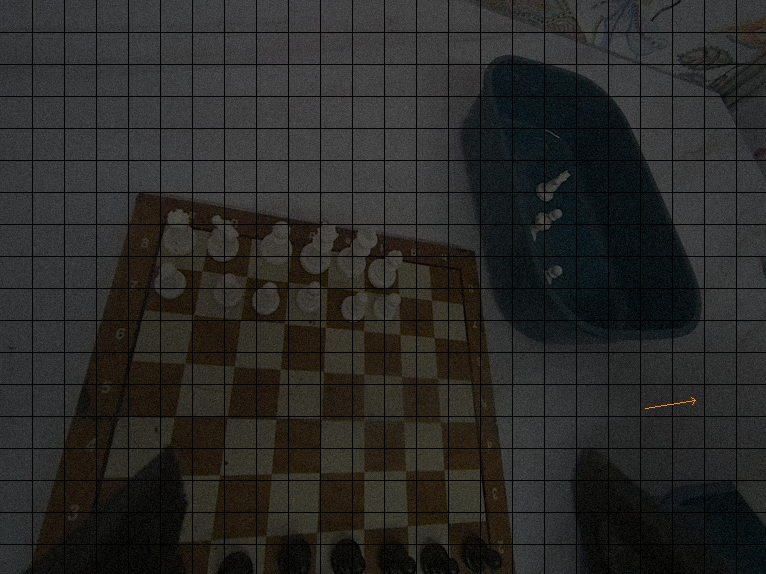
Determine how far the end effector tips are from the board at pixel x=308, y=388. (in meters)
around 0.151m
